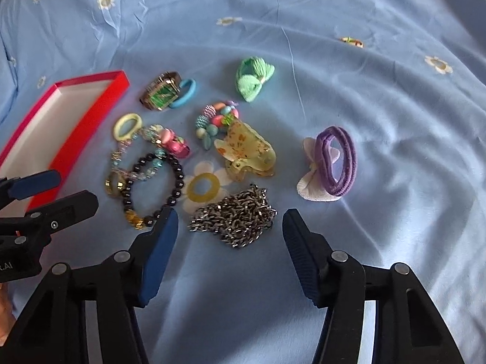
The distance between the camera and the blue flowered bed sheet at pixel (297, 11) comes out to 30.8 cm.
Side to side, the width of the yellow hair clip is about 4.2 cm.
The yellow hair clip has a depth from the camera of 15.0 cm.
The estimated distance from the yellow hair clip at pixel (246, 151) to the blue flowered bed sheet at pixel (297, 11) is 29.8 cm.
